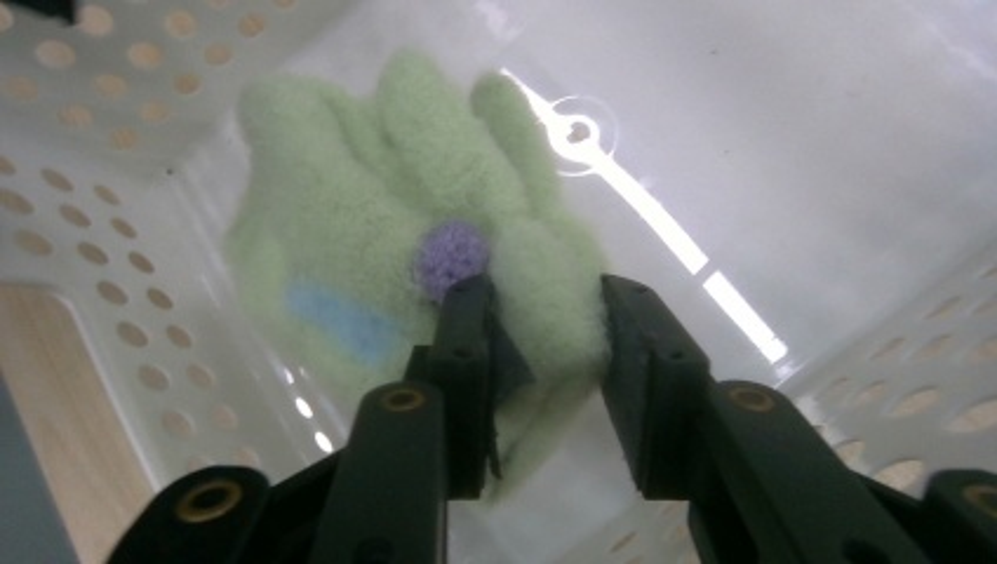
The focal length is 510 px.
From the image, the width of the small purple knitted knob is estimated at 1.4 centimeters.
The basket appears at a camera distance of 14.7 centimeters.
